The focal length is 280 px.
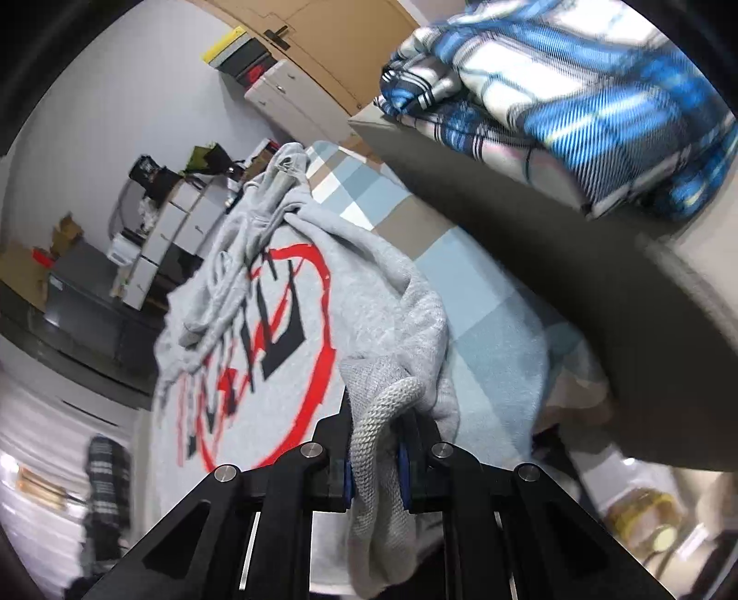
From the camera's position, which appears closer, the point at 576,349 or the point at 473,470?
the point at 473,470

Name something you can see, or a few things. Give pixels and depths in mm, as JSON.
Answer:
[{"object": "ribbed hem", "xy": [369, 443], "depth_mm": 81}]

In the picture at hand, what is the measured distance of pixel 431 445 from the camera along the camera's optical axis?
7.9 cm

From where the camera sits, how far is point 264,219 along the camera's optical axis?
330 millimetres

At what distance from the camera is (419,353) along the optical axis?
12.0cm

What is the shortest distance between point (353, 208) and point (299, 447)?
22.0 centimetres

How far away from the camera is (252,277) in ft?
1.05

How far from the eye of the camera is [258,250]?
1.104 ft

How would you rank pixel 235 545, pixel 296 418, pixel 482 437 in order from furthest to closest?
pixel 296 418 → pixel 482 437 → pixel 235 545

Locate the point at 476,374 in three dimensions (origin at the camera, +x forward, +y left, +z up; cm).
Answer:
(11.4, -4.2, -2.3)

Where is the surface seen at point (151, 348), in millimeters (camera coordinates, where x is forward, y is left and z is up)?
(1669, 1707, -207)

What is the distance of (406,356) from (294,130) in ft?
4.71

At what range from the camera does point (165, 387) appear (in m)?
0.41

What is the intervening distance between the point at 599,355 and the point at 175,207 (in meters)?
1.71

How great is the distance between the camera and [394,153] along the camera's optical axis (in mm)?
222

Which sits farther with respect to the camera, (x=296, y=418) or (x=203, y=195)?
(x=203, y=195)

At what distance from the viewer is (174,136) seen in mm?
1159

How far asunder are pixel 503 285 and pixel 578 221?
0.05m
